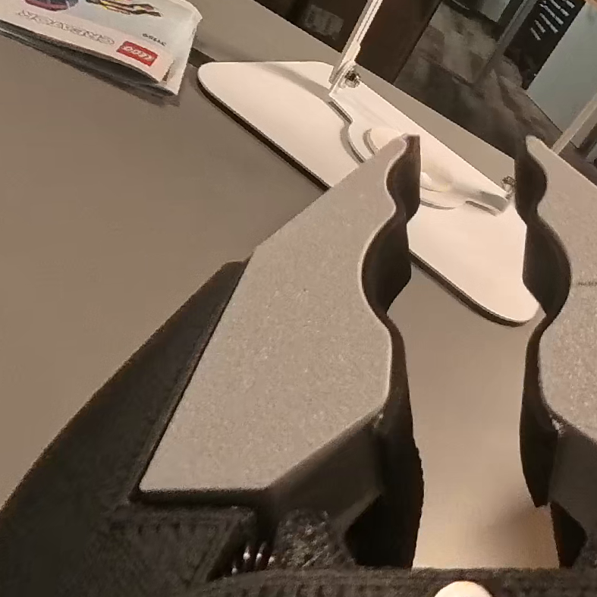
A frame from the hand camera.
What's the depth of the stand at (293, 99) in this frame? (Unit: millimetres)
368
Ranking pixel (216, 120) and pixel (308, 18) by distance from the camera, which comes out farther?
pixel (308, 18)
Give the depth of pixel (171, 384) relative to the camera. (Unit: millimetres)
85
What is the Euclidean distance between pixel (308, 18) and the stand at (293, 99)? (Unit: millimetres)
2502
